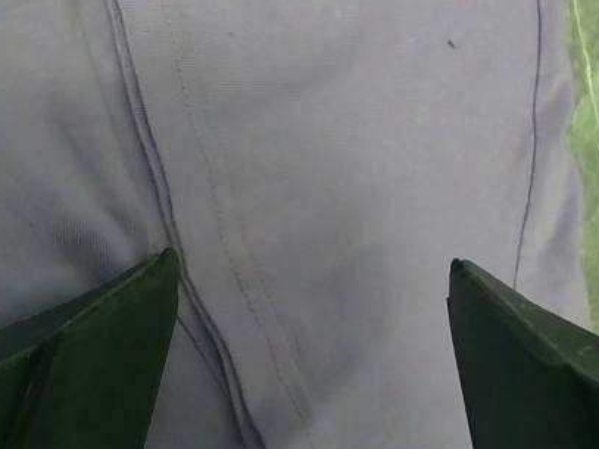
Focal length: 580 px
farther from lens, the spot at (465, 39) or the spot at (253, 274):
spot at (465, 39)
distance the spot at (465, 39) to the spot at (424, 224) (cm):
7
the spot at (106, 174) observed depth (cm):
14
